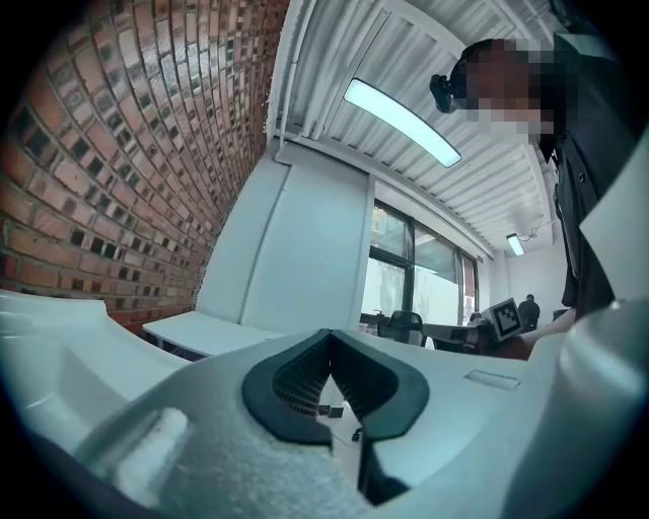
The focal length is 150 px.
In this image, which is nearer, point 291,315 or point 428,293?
point 291,315

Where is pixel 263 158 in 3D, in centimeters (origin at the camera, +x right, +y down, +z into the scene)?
(-67.8, -105.2, 143.4)

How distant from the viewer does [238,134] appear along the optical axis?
0.808 m

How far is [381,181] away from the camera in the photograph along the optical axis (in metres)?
1.896

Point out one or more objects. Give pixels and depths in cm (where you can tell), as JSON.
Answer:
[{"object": "ceiling light strip", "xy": [402, 121], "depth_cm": 94.3}, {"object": "window", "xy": [394, 273]}, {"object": "office chair", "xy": [406, 324], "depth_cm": 132.5}, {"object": "brick wall", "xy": [123, 172]}, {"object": "white tabletop", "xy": [208, 330], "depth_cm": 67.8}]

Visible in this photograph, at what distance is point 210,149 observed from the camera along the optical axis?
62.0 cm

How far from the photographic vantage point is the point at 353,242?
154.6 centimetres

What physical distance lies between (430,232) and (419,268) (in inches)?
31.91

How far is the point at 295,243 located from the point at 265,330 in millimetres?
767

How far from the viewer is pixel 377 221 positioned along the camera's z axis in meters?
2.155

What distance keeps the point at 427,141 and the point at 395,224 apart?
1377 mm

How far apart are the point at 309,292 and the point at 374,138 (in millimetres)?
1910

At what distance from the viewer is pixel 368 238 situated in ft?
5.223

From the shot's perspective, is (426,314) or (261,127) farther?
(426,314)

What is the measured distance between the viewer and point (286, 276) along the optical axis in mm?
1252

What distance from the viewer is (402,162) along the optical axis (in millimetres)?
1773

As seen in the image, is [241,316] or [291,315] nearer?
[241,316]

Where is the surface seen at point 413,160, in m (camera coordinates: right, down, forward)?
(1.162, -1.265, 1.690)
